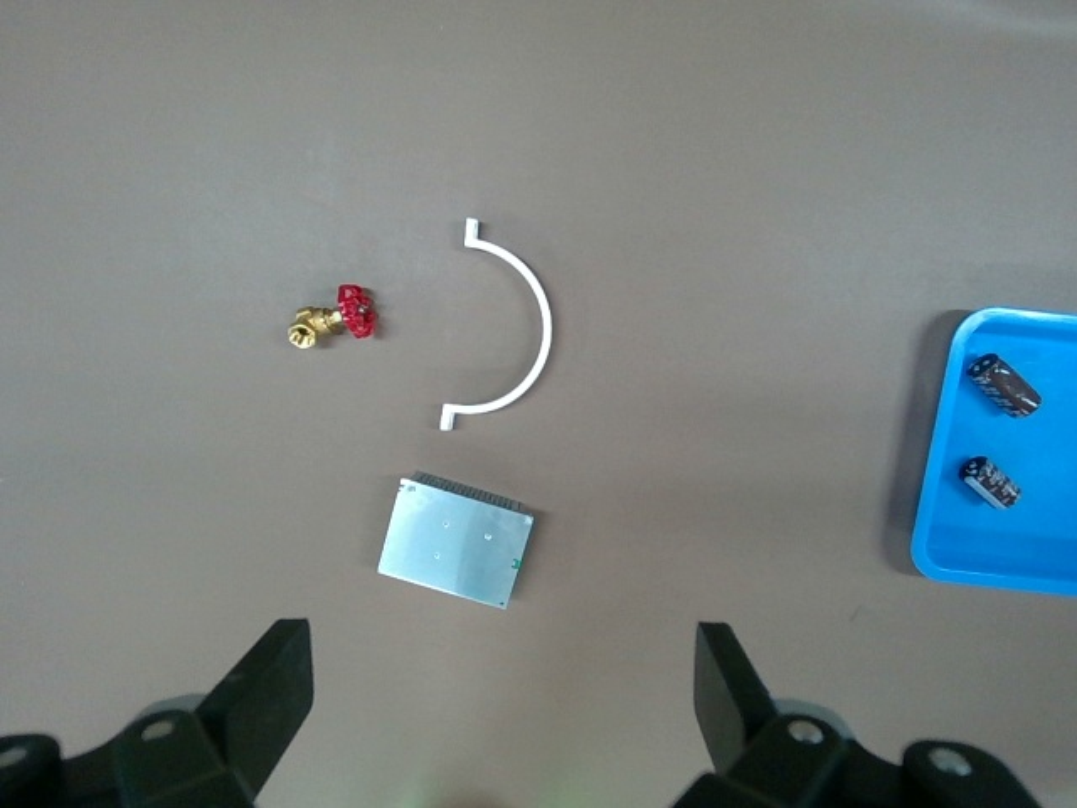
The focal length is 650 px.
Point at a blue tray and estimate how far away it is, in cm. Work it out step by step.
Pixel: (936, 556)
Edges: (992, 308), (992, 586)
Apparent span = 586 − 308 = 278 px
True span ≈ 26.4 cm
Distance from the camera = focal length × true span / apparent span = 650 × 26.4 / 278 = 61.7 cm
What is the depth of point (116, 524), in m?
0.667
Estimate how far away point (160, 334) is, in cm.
63.6
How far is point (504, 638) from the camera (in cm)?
67.6
